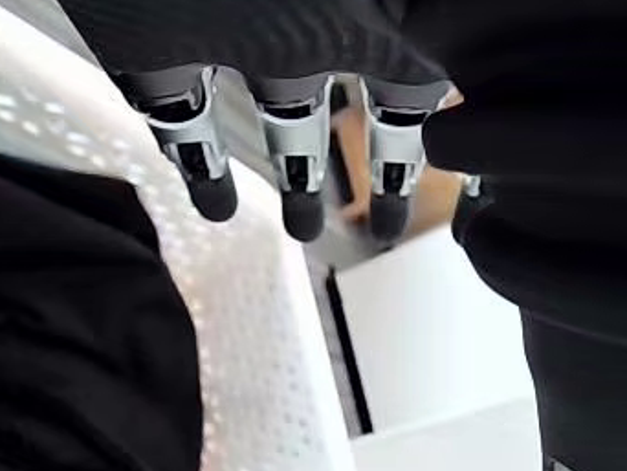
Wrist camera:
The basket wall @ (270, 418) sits 0.247 m from the camera.
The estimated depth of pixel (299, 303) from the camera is 0.275 m.
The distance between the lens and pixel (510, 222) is 0.060 m.
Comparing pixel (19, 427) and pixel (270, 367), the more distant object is pixel (270, 367).
